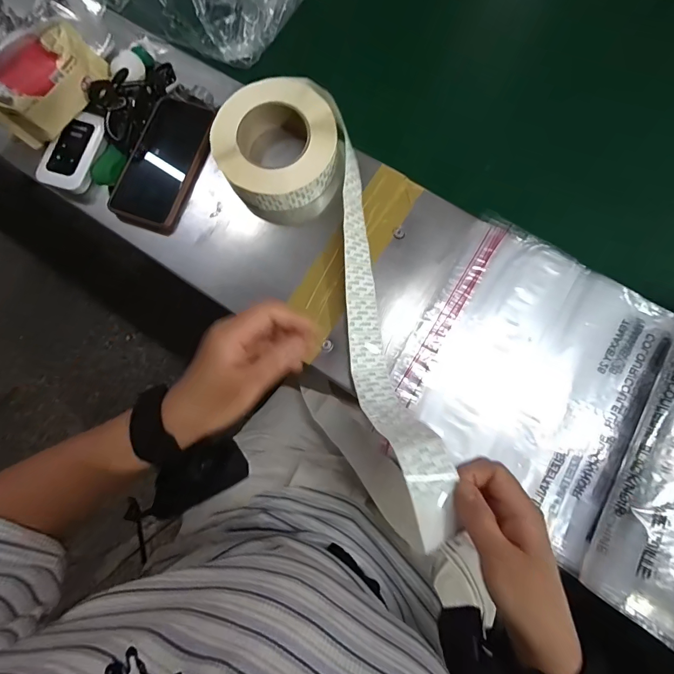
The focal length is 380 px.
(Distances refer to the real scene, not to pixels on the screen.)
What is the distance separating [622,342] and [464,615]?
29.7 cm

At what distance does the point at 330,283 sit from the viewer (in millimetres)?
417

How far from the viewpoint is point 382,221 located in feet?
1.389

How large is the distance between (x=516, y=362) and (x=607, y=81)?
84.4 cm

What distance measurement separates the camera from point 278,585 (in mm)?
237

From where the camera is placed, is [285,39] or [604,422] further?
[285,39]

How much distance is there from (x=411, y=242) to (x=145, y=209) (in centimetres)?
31.4

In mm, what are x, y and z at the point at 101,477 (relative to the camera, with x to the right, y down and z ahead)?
(-184, 108, 311)

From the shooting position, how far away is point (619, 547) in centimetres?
34.3

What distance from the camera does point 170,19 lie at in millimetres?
425

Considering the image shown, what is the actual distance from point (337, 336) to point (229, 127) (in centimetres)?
26.0

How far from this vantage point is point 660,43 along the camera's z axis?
713mm

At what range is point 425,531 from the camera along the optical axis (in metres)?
0.291

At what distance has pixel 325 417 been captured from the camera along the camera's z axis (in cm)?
45.5

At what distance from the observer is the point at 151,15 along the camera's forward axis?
0.469 metres

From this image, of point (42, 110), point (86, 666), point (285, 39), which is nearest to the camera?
point (86, 666)

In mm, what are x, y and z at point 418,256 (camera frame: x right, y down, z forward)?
(93, -92, 419)

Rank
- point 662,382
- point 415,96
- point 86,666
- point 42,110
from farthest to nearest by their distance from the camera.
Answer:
point 415,96, point 42,110, point 662,382, point 86,666

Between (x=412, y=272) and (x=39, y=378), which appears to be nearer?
(x=412, y=272)

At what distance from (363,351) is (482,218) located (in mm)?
207

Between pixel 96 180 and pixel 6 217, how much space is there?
1269 mm

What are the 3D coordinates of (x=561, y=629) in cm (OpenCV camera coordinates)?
(15.0, 19.2, 26.5)

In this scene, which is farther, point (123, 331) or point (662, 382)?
point (123, 331)
